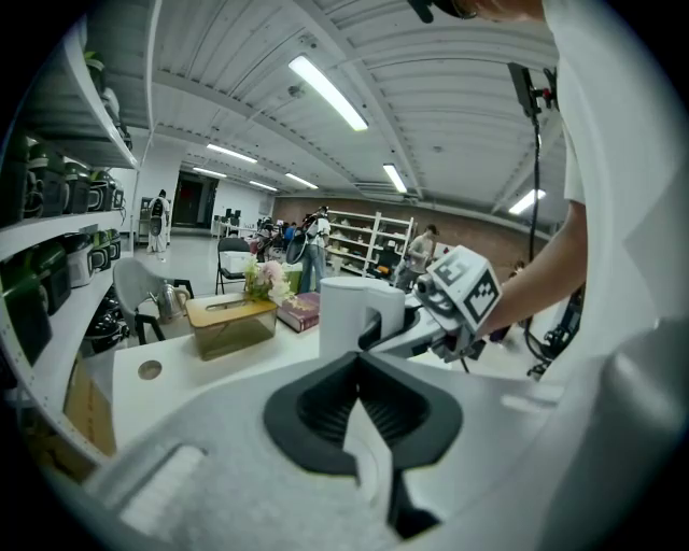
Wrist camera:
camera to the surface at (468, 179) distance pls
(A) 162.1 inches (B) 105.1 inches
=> (B) 105.1 inches
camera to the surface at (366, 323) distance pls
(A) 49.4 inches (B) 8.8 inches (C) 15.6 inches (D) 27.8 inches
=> (B) 8.8 inches
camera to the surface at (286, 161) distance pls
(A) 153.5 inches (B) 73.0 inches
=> (A) 153.5 inches
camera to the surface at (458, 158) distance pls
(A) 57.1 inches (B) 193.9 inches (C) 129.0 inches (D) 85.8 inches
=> (D) 85.8 inches
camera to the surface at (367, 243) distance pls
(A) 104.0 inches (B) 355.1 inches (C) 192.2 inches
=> (C) 192.2 inches
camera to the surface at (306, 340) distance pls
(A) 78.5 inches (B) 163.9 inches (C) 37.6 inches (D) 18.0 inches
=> (D) 18.0 inches
